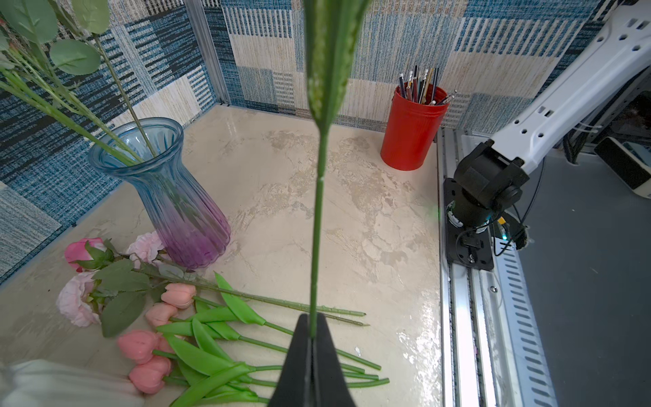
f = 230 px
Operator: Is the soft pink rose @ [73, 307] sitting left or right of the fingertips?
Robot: Left.
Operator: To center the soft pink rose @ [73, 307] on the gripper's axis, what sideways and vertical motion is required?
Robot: Left by 331 mm, down by 180 mm.
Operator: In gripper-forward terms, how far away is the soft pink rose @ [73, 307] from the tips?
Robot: Approximately 153 mm.
